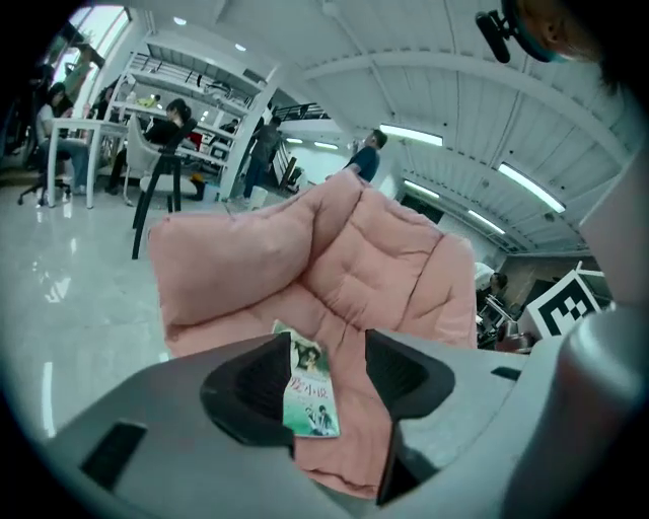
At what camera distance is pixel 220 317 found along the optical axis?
220mm

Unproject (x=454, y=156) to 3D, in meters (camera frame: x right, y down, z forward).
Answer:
(2.674, -2.100, 2.263)

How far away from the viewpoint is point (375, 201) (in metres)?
0.56

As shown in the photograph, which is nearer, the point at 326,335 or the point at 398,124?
the point at 326,335

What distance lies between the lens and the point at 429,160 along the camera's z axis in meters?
3.04

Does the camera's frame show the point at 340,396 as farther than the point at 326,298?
No

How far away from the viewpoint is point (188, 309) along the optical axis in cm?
17.1

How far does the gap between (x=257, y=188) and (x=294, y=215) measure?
2.40 meters

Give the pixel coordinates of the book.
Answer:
(313, 385)

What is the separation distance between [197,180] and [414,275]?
2.71 meters

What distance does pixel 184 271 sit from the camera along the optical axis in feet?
0.54

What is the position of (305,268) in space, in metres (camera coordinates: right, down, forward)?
(-0.063, 0.033, 0.478)

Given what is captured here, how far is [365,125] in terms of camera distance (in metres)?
3.08

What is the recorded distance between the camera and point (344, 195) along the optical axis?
53.2cm

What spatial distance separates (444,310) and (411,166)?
16.878 feet

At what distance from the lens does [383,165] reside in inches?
162.16

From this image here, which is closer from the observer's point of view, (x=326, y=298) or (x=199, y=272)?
(x=199, y=272)

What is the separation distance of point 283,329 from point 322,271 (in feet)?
0.76
